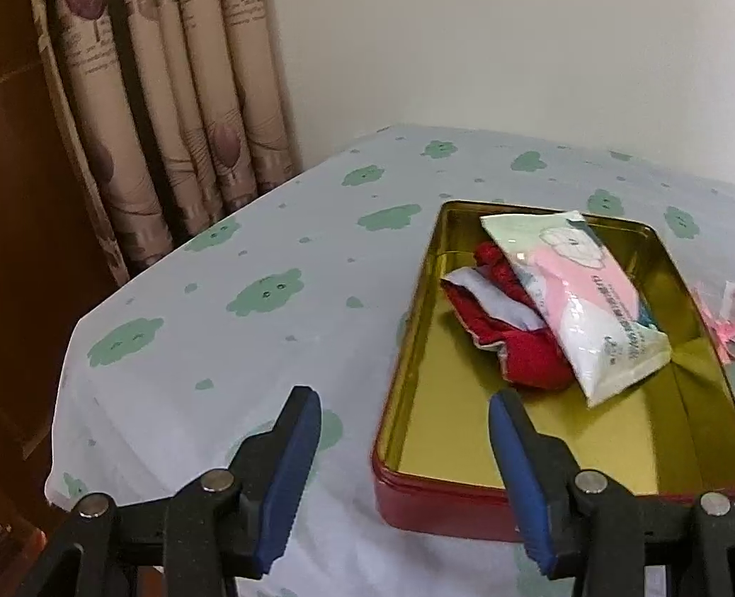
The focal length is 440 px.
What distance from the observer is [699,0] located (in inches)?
12.74

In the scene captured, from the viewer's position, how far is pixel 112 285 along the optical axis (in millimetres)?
736

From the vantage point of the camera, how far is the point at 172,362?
0.28 m

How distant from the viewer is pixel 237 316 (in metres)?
0.32

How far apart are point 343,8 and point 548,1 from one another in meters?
0.34

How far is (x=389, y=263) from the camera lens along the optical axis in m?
0.36

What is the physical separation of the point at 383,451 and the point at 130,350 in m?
0.23

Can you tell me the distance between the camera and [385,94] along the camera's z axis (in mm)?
676

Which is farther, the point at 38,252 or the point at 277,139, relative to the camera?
the point at 277,139

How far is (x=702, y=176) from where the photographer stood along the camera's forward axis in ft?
1.48

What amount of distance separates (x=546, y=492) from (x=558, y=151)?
0.57 meters

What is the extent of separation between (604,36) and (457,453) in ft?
1.79

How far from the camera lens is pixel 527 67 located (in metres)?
0.52

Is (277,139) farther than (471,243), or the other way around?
(277,139)

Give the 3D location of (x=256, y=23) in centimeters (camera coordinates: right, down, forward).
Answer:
(-21.3, -49.6, 66.2)

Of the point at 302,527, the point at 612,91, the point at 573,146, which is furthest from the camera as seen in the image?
the point at 573,146

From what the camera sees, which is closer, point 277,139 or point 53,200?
point 53,200

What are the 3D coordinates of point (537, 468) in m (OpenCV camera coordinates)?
(0.034, 0.035, 0.079)

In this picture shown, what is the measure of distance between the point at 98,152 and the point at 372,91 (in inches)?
18.27

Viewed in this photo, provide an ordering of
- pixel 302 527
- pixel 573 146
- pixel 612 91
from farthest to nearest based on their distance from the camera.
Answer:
pixel 573 146, pixel 612 91, pixel 302 527

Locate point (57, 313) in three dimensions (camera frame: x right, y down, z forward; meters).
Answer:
(-0.585, 0.034, 0.670)

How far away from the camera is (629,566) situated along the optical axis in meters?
0.05

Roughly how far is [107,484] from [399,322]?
0.889ft
